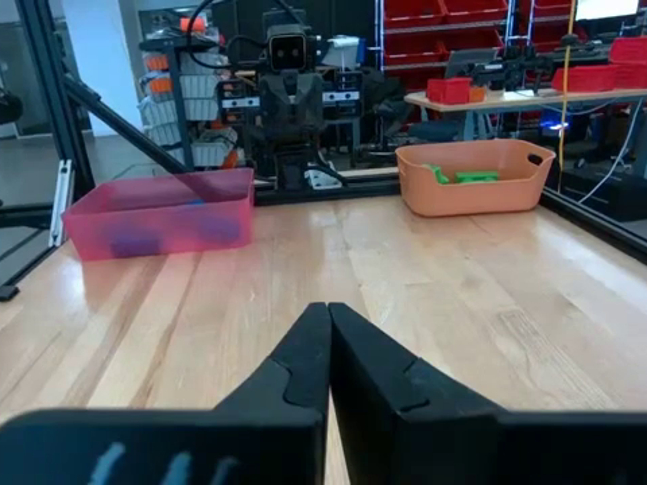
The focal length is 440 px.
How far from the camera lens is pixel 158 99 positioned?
2.471 meters

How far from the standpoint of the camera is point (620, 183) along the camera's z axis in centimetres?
269.0

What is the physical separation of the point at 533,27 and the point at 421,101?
95.61 inches

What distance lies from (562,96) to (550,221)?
2.085m

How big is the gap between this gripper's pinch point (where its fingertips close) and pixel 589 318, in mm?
367

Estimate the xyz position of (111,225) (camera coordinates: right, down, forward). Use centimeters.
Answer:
(-27.2, -2.2, 53.5)

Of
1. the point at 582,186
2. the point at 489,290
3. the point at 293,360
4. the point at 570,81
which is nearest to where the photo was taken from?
the point at 293,360

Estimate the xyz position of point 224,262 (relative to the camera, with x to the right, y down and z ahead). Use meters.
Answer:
(-0.124, 0.024, 0.533)

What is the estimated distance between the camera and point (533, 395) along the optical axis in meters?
0.312

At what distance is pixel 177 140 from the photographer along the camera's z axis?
2592 mm

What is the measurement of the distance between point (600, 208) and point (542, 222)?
2564 mm

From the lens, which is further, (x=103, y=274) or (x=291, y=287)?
(x=103, y=274)

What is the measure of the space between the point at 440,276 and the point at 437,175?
0.208m

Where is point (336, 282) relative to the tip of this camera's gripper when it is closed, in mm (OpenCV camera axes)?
(12, 24, 363)

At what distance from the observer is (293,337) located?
0.082m

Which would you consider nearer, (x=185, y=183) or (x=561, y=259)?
(x=561, y=259)

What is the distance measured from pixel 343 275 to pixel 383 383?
1.377ft

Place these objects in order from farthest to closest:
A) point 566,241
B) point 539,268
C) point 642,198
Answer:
point 642,198 → point 566,241 → point 539,268

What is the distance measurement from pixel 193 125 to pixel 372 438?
2809 millimetres

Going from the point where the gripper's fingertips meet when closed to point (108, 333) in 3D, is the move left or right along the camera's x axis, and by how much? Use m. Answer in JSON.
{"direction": "left", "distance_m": 0.206}

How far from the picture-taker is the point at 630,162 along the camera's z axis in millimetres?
3047

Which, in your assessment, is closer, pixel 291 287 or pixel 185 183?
pixel 291 287

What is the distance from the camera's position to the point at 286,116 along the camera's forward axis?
516 millimetres

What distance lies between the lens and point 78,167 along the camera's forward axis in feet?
2.207

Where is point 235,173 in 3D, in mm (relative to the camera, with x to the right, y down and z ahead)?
(-145, -113, 697)

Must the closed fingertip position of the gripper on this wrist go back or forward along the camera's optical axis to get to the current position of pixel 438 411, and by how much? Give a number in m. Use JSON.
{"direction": "back", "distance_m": 0.052}

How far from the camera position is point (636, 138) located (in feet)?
9.620
